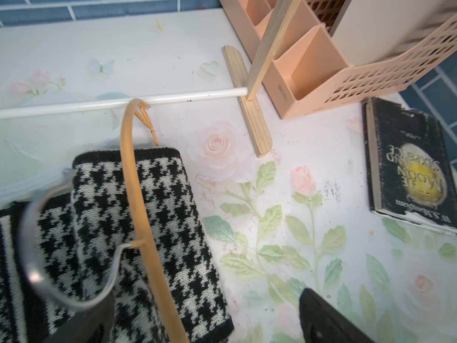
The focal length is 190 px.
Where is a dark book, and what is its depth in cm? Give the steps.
Position in the image: (410, 181)
Edges: (410, 109), (419, 225)
Span in the image = sqrt((419 - 410)**2 + (225 - 109)**2) = 116 px
Physical span ~ 21.2 cm
Distance from the camera = focal length * physical span / span in the image = 190 * 21.2 / 116 = 34.7 cm
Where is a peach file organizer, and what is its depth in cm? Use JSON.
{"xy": [312, 81], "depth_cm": 32.4}
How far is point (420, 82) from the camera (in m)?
0.41
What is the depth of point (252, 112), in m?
0.34
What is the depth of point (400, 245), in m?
0.30
